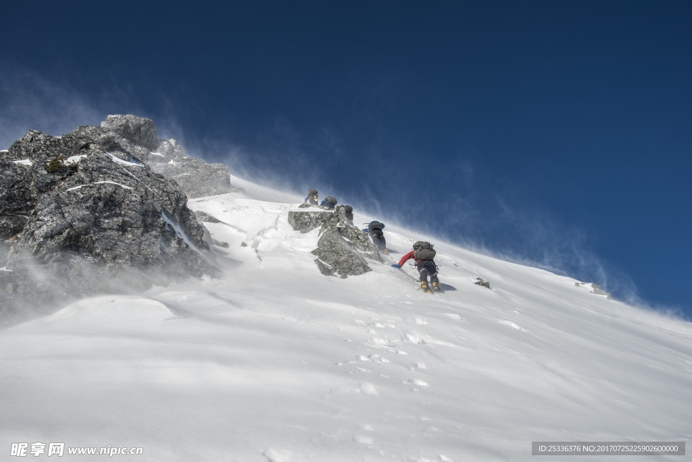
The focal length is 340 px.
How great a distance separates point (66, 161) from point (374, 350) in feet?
29.3

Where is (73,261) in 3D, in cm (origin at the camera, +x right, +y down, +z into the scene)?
(-516, 57, 648)

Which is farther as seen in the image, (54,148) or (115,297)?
(54,148)

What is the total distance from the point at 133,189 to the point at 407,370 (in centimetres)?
746

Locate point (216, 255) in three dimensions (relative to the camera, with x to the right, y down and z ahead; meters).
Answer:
(-3.94, 0.74, 10.44)

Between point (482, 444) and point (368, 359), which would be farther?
point (368, 359)

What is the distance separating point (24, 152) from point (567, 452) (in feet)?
40.9

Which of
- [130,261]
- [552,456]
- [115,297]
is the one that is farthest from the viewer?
[130,261]

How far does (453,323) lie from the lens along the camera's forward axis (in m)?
7.25

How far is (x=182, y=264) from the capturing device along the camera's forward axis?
8.18 metres

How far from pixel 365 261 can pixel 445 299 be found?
2.98 metres

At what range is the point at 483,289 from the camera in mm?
12391

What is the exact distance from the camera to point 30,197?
763 cm

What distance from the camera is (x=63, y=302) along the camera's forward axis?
5777 mm

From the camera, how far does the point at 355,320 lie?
6652 mm

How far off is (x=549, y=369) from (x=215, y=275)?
7.49 metres

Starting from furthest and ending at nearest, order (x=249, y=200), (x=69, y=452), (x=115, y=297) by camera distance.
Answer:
(x=249, y=200), (x=115, y=297), (x=69, y=452)

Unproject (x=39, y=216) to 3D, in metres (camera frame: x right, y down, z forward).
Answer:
(-5.92, -0.29, 6.62)

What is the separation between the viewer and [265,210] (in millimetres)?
16406

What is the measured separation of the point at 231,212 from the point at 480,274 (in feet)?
42.9

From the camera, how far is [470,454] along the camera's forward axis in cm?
280

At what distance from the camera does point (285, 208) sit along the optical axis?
17172 mm

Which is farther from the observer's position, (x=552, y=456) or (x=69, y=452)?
(x=552, y=456)
